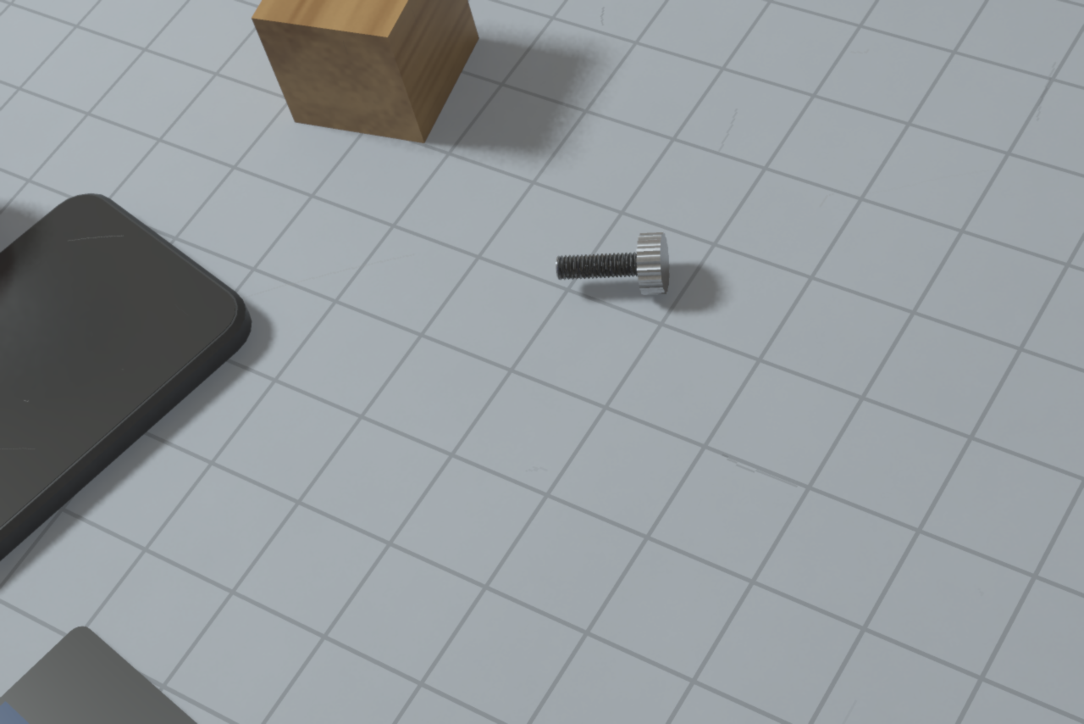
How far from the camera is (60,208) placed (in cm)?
52.0

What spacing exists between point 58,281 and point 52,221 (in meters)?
0.02

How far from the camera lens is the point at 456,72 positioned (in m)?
0.53

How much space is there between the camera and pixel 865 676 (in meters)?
0.41

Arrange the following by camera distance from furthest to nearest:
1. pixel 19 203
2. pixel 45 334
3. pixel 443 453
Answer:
pixel 19 203
pixel 45 334
pixel 443 453

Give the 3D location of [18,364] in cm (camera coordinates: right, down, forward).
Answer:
(-12.6, 0.1, 49.1)

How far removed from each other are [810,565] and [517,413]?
0.258 feet

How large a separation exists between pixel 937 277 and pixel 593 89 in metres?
0.11

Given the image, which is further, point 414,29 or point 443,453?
point 414,29

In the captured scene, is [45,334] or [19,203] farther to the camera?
[19,203]

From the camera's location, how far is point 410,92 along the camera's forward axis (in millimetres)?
508

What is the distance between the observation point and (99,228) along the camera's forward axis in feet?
1.68

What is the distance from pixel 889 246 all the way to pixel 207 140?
0.18m

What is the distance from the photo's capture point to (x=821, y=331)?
462 millimetres

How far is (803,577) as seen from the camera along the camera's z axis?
1.394ft

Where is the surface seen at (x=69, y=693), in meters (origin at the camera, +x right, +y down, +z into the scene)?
(-0.103, 0.072, 0.441)

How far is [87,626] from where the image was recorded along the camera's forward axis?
1.483 ft

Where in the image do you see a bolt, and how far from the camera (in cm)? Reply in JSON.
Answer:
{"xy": [623, 264], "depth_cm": 47.3}
